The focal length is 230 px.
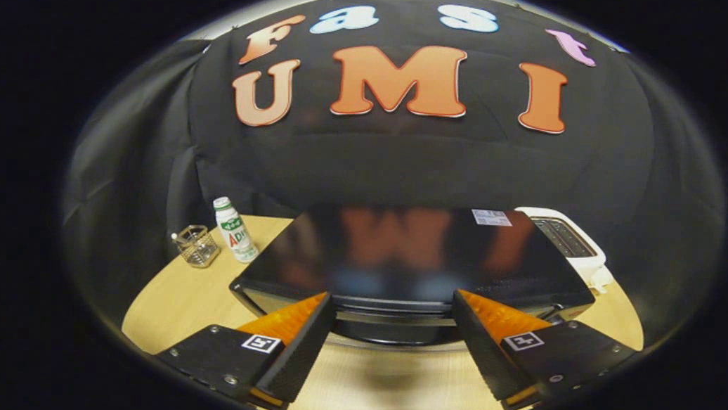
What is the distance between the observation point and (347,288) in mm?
192

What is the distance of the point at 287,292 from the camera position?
191 millimetres

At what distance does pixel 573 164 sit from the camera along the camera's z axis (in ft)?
1.75

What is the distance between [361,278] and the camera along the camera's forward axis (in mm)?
204

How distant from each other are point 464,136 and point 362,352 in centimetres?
68.1

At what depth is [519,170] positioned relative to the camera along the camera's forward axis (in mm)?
616

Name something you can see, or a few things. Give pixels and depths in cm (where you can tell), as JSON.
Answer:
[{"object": "counter", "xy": [171, 301]}, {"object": "oven", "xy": [410, 259], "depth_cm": 22.5}]

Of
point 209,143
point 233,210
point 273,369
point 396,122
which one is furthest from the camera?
point 209,143

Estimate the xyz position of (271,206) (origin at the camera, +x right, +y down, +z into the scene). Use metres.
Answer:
(-0.416, 0.002, 0.975)

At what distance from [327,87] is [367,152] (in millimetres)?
295

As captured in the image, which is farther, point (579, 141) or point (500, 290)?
point (579, 141)

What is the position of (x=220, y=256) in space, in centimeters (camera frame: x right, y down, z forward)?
(-41.3, 15.4, 54.3)

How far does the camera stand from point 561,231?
0.33 metres

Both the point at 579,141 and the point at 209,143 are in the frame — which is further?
the point at 209,143

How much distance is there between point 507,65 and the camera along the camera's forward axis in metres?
0.47

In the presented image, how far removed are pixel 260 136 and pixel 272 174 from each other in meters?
0.19

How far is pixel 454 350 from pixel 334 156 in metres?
0.72

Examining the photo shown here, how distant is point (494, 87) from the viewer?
520mm
